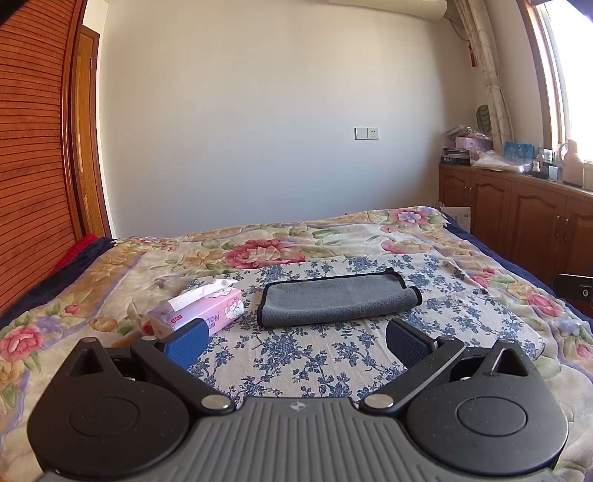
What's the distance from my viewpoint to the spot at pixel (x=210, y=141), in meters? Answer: about 1.69 m
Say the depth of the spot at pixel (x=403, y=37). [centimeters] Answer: about 149 cm
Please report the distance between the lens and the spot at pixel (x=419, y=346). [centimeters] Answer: about 10 cm
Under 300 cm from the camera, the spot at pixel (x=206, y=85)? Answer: yep
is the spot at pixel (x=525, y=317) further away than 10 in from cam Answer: yep
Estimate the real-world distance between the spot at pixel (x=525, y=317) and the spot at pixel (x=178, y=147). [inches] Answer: about 79 in
